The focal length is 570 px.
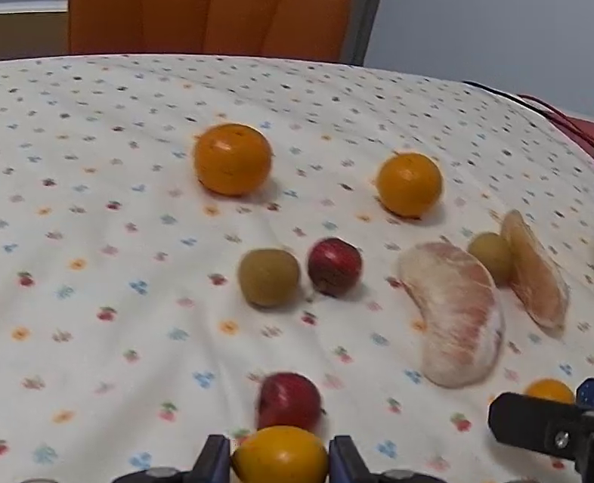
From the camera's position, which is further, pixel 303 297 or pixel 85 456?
pixel 303 297

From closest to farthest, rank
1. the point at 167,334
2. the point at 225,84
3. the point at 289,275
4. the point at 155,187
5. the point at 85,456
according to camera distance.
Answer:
the point at 85,456, the point at 167,334, the point at 289,275, the point at 155,187, the point at 225,84

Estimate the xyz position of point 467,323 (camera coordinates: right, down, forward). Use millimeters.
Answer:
(76, 35, 241)

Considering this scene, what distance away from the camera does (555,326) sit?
0.877 ft

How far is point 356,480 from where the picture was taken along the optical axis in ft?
0.360

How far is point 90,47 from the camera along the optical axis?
86.3 centimetres

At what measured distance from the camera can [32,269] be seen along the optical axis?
0.775ft

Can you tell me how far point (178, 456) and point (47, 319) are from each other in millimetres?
85

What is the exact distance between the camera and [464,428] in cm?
21.1

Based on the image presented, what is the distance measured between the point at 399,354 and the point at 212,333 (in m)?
0.081

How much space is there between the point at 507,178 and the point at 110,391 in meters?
0.349

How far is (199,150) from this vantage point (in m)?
0.300

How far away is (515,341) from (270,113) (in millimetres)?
243

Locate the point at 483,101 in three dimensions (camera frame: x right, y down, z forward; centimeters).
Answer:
(20.2, -15.6, 57.8)

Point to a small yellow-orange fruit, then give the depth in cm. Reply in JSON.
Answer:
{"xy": [280, 463], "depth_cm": 14.0}

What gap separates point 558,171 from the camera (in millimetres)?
467

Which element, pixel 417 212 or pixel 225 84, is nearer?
pixel 417 212

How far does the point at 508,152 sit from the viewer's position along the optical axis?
0.466m

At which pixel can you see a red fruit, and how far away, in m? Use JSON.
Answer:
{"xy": [288, 401], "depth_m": 0.183}
